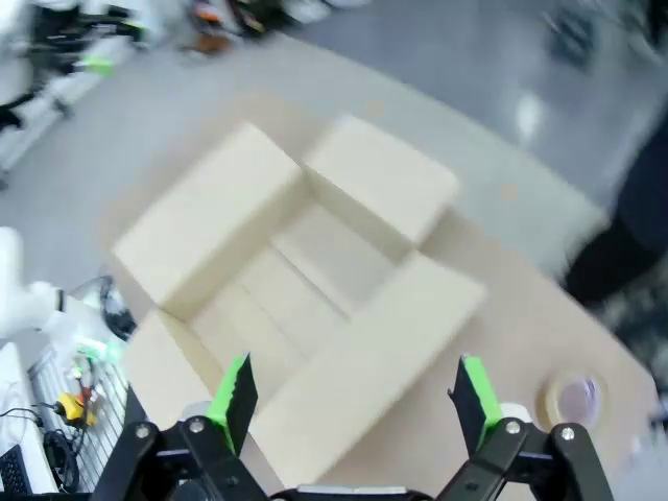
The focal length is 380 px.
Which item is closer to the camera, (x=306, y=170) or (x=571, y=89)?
(x=306, y=170)

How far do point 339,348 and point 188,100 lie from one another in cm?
257.5

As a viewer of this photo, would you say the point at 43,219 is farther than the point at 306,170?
Yes

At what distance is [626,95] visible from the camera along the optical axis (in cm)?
182.4

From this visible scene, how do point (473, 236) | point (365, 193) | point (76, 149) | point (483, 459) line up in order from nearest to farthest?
point (483, 459)
point (365, 193)
point (473, 236)
point (76, 149)

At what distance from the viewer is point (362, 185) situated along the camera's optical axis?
1.899ft

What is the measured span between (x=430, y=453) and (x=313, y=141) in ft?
2.153

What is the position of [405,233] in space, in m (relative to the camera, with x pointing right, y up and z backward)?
(0.104, 0.037, -0.534)

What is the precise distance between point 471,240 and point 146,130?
2.552m

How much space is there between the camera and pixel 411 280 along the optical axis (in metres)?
0.501

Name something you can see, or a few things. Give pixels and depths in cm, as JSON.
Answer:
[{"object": "box", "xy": [356, 189], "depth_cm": 58.1}]

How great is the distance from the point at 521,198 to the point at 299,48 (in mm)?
1924

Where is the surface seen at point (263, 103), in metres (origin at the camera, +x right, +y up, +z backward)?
(-0.181, 0.400, -0.893)

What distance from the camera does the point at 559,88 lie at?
6.307ft

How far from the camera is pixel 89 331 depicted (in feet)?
2.496

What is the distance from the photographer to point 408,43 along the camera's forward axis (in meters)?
2.303

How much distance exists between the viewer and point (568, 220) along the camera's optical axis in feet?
5.022

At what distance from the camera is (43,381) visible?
80.9 centimetres
